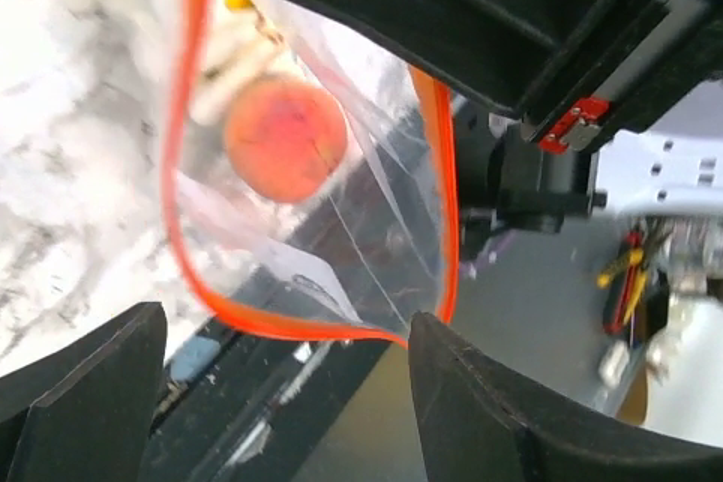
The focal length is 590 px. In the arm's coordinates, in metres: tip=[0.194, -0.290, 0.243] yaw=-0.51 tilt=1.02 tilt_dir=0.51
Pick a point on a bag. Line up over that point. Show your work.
Bag: at (318, 253)
Spot straight below the gripper: (27, 267)
Gap right in the image ≈ 0.210 m
Gap up in the image ≈ -0.001 m
Image right, in the arm's axes = (cos(yaw), sin(yaw)) = (cos(-0.51), sin(-0.51)) = (0.873, -0.488)
Image up, in the arm's axes = (-sin(yaw), cos(yaw)) = (0.488, 0.873)
Move = gap right × image right + gap up × image up = 0.210 × (0.873, -0.488) + (-0.001) × (0.488, 0.873) = (0.183, -0.103) m
Goal = tip + move = (0.194, -0.290) + (0.183, -0.103) = (0.377, -0.393) m
Distance to move = √(0.183² + (-0.103)²) = 0.210 m
Lined up before moving (within 0.02 m)? 0.210 ≥ 0.02, so no
